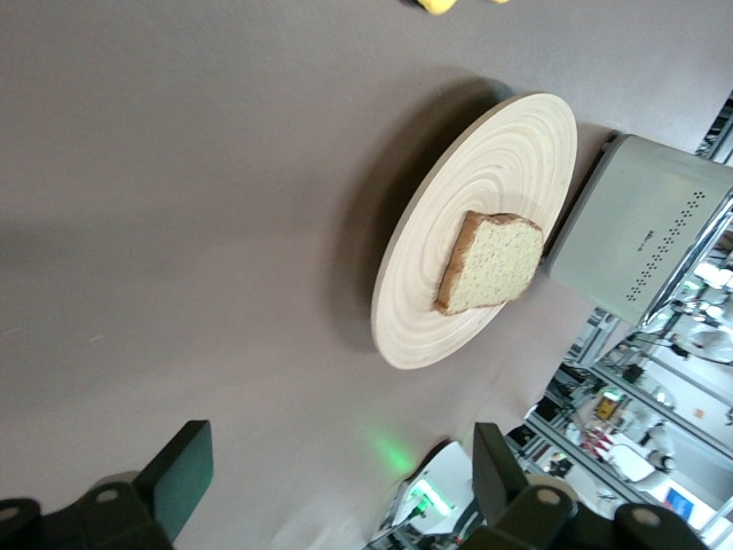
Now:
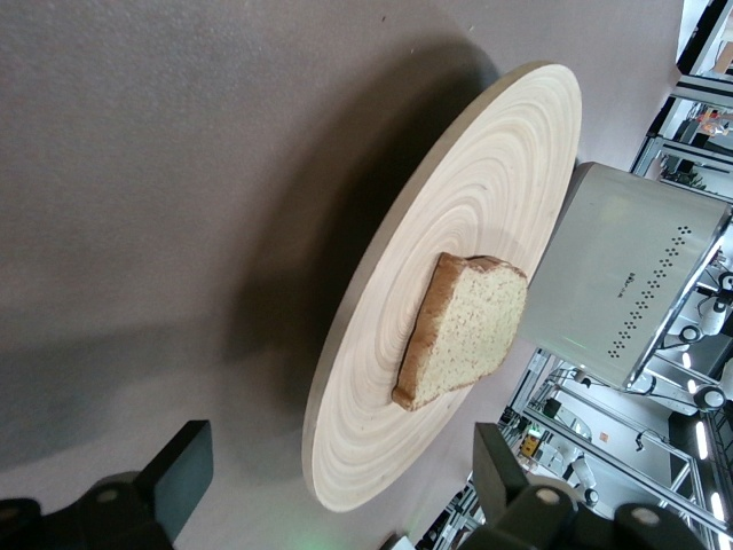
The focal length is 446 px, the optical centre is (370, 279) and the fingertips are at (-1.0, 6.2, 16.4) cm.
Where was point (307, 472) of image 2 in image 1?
[374, 331]
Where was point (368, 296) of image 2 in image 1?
[411, 235]
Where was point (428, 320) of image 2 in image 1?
[458, 255]
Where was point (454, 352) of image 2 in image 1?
[479, 279]
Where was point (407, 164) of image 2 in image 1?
[436, 154]
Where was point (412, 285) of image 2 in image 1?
[446, 231]
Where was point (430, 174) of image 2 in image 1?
[448, 158]
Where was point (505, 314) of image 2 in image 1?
[523, 256]
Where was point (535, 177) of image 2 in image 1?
[544, 158]
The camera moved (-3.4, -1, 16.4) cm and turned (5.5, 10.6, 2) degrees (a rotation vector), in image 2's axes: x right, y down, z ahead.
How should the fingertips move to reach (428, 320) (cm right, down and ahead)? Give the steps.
Same point in image 1: (458, 255)
Lens distortion: small
With the camera's turn undone = (458, 255) rotated by (-5.5, -10.6, -2) degrees = (374, 296)
Shift in x = 374 - 428 = -54 px
Pixels from centre = 374 - 370 = 4 px
Depth = (focal length * move right - pixels from centre * move ahead) / shift = (446 * (-3.4) - 4 * 16.4) / (-54) = (-1516.4 - 65.6) / (-54) = -1582 / (-54) = 29.3 cm
Right of the camera = (x - centre x) * depth / focal length = (428 - 370) * 29.3 / 446 = 3.8 cm
Down from the camera = (y - centre y) * depth / focal length = (320 - 279) * 29.3 / 446 = 2.7 cm
From the fingertips = (right, down, depth) - fingertips = (3.8, 2.7, 29.3) - (-1.0, 6.2, 16.4) = (4.8, -3.5, 12.9) cm
Between the fingers? no
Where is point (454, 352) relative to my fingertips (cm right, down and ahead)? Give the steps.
Same point in image 1: (479, 279)
Lens distortion: small
With the camera's turn undone = (479, 279) rotated by (-5.5, -10.6, -2) degrees = (395, 319)
Shift in x = 395 - 454 = -59 px
Pixels from centre = 395 - 370 = 25 px
Depth = (focal length * move right - pixels from centre * move ahead) / shift = (446 * (-3.4) - 25 * 16.4) / (-59) = (-1516.4 - 410) / (-59) = -1926.4 / (-59) = 32.7 cm
Right of the camera = (x - centre x) * depth / focal length = (454 - 370) * 32.7 / 446 = 6.2 cm
Down from the camera = (y - centre y) * depth / focal length = (352 - 279) * 32.7 / 446 = 5.4 cm
From the fingertips = (right, down, depth) - fingertips = (6.2, 5.4, 32.7) - (-1.0, 6.2, 16.4) = (7.2, -0.8, 16.3) cm
Between the fingers? no
